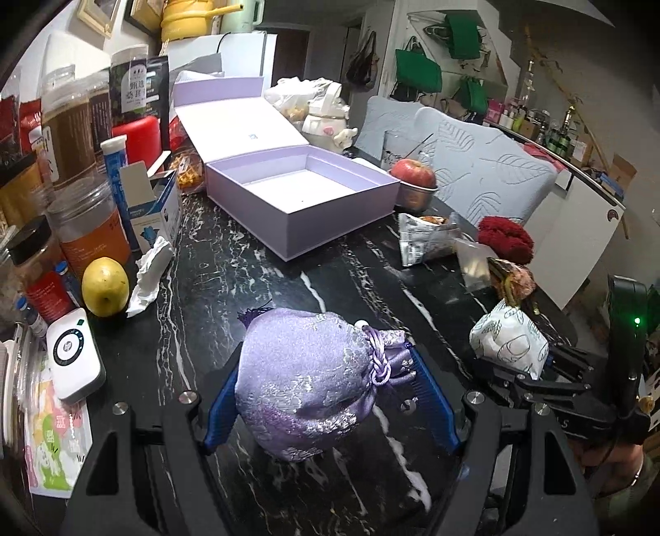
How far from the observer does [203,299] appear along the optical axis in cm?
21.8

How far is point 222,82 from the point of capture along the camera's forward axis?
0.396 meters

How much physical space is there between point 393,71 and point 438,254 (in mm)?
2060

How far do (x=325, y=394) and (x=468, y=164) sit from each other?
66.1cm

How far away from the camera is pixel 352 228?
334mm

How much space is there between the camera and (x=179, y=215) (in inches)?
11.81

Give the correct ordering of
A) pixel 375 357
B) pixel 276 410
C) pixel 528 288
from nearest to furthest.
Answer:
pixel 276 410, pixel 375 357, pixel 528 288

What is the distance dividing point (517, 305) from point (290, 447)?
0.949 feet

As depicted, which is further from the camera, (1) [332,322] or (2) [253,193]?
(2) [253,193]

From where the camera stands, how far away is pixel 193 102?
0.386 meters

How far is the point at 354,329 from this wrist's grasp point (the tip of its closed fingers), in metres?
0.032

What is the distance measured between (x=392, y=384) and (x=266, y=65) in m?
1.240

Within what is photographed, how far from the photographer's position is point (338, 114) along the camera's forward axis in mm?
452

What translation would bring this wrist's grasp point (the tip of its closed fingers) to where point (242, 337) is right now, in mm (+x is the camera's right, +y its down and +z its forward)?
(-71, 13, 66)

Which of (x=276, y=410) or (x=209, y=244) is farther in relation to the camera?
(x=209, y=244)

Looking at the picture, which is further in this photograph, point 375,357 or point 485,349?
point 485,349

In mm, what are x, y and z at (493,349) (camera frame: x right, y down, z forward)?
(130, 56, 165)

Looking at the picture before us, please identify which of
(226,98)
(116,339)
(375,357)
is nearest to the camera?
(375,357)

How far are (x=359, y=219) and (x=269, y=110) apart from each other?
14.60 inches

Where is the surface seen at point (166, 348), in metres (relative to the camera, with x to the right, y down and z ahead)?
(-0.134, 0.057, 0.173)

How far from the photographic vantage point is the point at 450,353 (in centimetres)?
20.9

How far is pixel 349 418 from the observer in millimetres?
85

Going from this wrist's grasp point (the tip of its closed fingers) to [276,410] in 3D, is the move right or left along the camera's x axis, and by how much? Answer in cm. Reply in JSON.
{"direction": "left", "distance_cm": 1.8}

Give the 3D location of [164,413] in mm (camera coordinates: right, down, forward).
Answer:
(-53, 44, 61)

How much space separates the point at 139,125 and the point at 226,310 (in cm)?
28.2

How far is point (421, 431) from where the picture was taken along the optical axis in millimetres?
153

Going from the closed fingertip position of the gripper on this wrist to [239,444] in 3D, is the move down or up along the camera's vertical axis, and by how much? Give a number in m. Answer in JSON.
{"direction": "down", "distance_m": 0.074}
